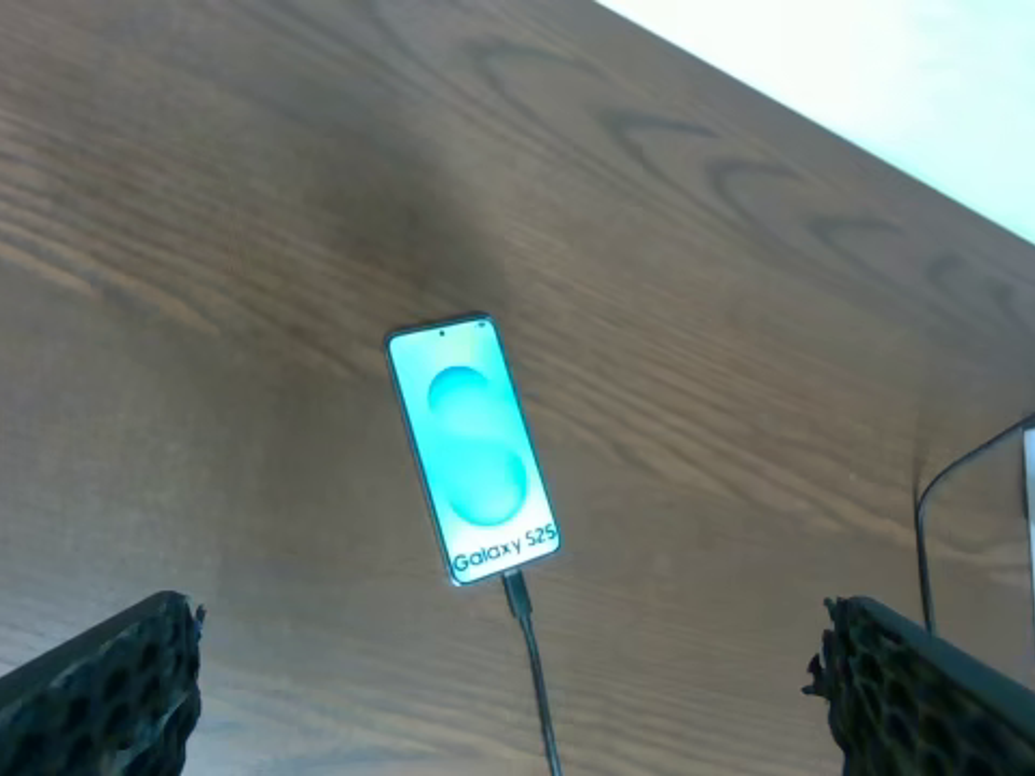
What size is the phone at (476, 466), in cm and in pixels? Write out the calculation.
Actual span ≈ 14.5 cm
Edges: (433, 324), (508, 567)
Apparent span = √((508 − 433)² + (567 − 324)²) = 254 px
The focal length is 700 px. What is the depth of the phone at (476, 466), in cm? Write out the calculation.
Depth = focal length × actual span / apparent span = 700 × 14.5 / 254 = 40.0 cm
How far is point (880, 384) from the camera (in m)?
0.56
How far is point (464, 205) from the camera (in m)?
0.45
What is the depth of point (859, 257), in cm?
58.8
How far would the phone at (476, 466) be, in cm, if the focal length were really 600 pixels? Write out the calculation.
Depth = focal length × actual span / apparent span = 600 × 14.5 / 254 = 34.3 cm
